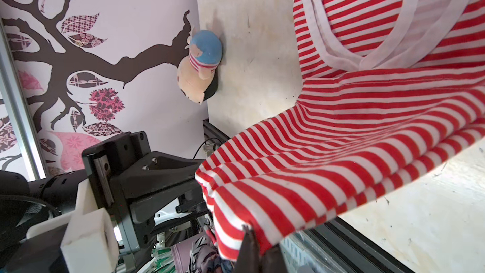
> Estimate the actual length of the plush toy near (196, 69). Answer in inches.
Approximately 6.2 in
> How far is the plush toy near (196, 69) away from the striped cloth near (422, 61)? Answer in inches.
Approximately 18.1 in
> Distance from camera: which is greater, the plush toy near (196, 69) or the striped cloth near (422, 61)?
The plush toy
